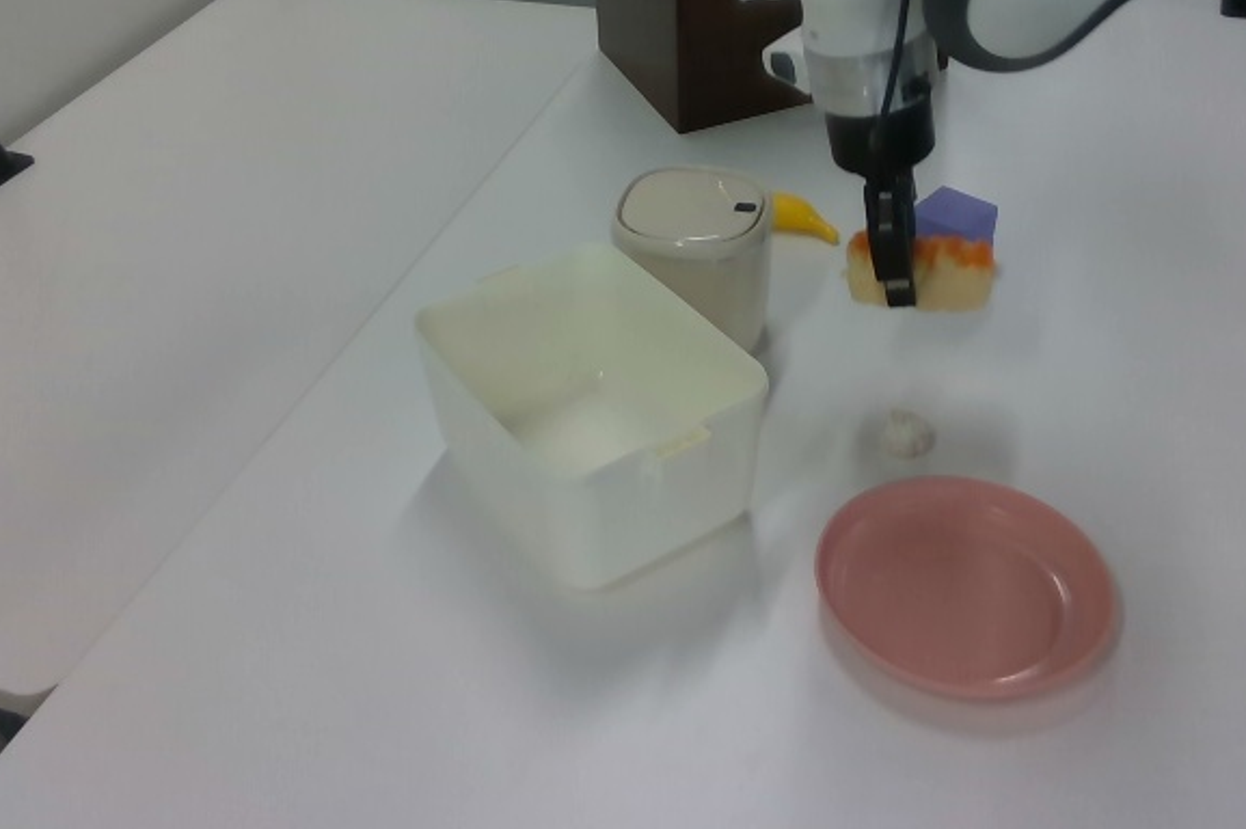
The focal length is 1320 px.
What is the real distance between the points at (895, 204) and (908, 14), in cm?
14.3
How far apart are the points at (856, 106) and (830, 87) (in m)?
0.02
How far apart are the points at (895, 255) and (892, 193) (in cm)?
4.5
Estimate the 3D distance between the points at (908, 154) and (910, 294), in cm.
12.6
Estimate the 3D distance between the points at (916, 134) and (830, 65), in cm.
8.6
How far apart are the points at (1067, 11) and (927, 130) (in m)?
0.19
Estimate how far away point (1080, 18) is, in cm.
76.6
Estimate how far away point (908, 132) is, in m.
0.92
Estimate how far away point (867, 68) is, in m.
0.88
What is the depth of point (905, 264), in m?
0.96
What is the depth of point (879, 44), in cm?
87.4
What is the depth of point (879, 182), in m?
0.95
